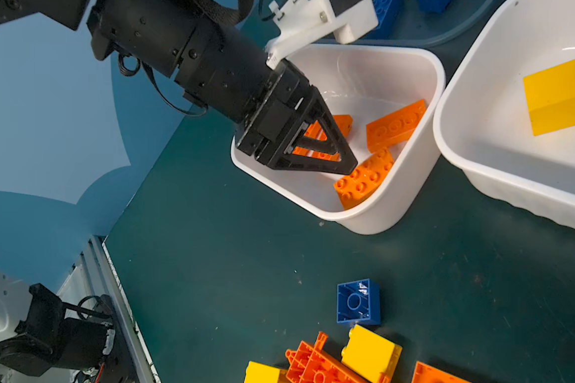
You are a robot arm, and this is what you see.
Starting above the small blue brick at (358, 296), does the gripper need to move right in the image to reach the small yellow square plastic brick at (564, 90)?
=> yes
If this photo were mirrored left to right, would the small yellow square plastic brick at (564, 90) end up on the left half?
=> yes
